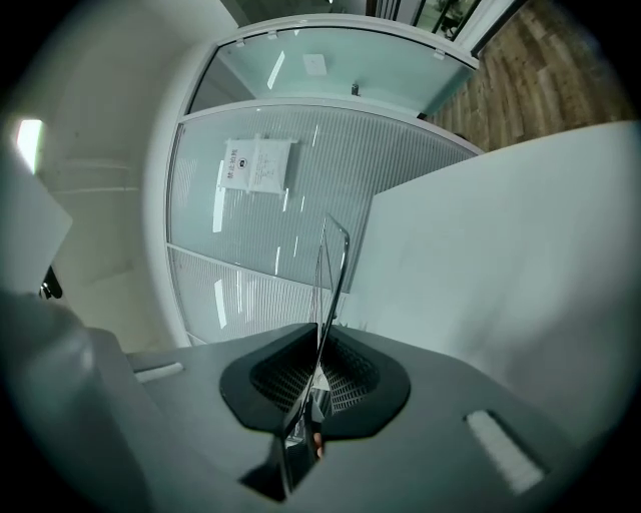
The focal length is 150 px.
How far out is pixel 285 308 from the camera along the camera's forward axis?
1.002 metres

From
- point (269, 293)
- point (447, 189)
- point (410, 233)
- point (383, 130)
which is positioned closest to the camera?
point (447, 189)

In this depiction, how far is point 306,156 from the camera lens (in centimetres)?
75.3

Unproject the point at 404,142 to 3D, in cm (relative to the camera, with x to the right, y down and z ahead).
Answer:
(45.7, -60.6, 66.5)

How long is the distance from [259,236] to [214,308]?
0.837 meters

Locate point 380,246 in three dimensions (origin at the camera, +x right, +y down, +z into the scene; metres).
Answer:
(0.196, -0.018, 0.486)

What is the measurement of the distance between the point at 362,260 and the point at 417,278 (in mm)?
499

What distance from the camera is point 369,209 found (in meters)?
0.784

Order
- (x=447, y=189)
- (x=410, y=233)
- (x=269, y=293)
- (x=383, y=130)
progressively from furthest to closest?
(x=269, y=293) > (x=383, y=130) > (x=410, y=233) > (x=447, y=189)

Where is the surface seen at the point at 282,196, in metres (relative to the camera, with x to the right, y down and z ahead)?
(-0.220, -0.319, 0.824)

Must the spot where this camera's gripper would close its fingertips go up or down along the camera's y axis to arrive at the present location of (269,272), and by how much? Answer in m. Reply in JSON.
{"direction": "down", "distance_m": 0.075}

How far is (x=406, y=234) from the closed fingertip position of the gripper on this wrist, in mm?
293

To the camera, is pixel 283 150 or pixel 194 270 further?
pixel 194 270

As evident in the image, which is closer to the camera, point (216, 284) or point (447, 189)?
point (447, 189)

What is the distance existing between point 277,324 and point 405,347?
1164 mm

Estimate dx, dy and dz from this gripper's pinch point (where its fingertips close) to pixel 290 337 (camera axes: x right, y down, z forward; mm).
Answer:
(-11, -3, -25)

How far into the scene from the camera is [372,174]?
0.736m

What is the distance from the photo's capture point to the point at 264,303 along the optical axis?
1.017 m

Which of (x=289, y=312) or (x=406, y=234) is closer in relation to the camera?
(x=406, y=234)

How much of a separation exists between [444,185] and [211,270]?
135.3 centimetres

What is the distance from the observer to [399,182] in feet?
2.374

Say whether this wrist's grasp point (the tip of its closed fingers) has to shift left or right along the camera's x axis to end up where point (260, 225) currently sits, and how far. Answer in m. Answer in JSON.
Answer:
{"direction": "left", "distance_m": 0.363}

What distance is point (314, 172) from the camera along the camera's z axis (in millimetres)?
772

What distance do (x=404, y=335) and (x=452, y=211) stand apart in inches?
8.31

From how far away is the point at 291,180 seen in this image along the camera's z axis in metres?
0.796

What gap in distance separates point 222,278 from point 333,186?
3.300ft

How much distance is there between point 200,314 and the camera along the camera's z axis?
1.191 metres
